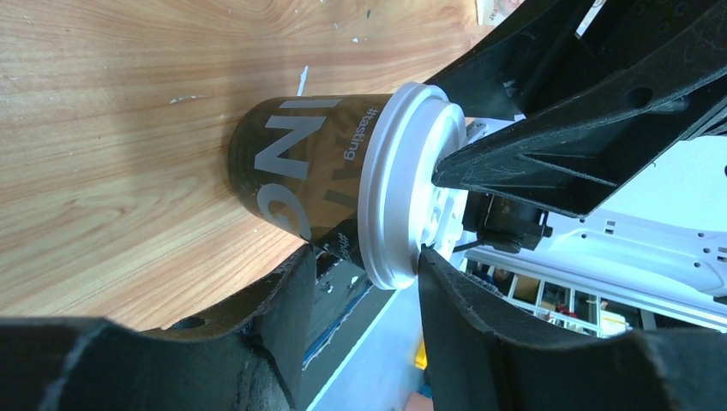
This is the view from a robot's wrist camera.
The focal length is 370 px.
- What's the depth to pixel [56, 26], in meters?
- Roughly 0.113 meters.
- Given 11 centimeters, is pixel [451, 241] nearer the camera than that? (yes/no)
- No.
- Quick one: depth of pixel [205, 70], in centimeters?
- Around 16.2 centimeters.
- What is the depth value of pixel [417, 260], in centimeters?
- Its depth is about 14.0 centimeters.
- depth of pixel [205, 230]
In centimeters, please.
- Maybe 18.3 centimeters.
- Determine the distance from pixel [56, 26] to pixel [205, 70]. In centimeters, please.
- Best guess: 5.5 centimeters.
